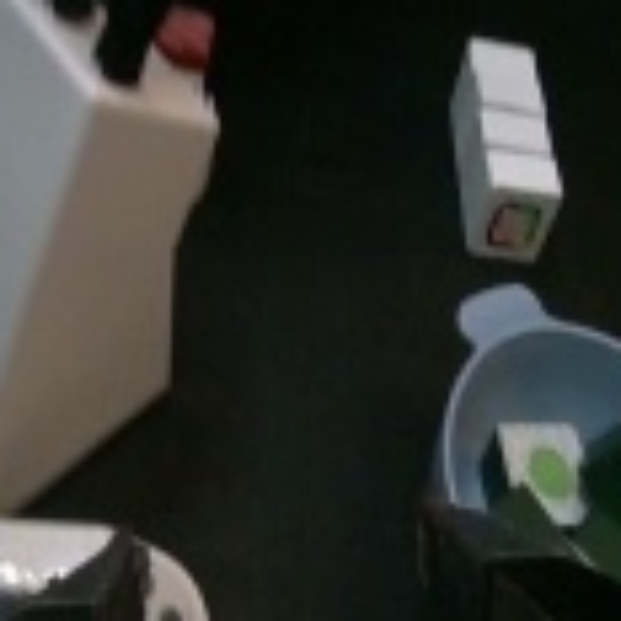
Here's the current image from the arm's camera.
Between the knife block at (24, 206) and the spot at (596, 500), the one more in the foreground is the knife block at (24, 206).
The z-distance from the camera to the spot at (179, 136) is 28.6 cm.
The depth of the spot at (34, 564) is 28.8 cm.
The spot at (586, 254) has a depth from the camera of 45.8 cm.
